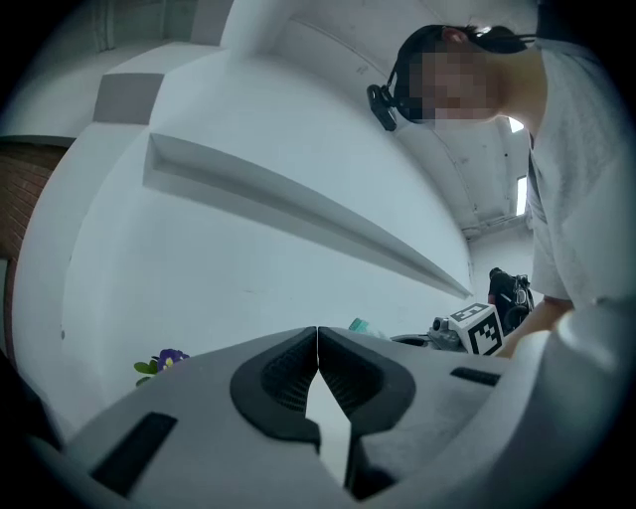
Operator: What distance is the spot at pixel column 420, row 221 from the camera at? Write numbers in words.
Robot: One hundred twenty-one centimetres.
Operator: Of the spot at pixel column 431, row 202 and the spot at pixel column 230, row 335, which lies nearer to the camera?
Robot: The spot at pixel column 230, row 335.
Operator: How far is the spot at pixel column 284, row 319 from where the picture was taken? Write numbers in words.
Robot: Fifty-nine centimetres.
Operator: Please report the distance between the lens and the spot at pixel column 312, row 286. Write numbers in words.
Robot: Sixty-nine centimetres.
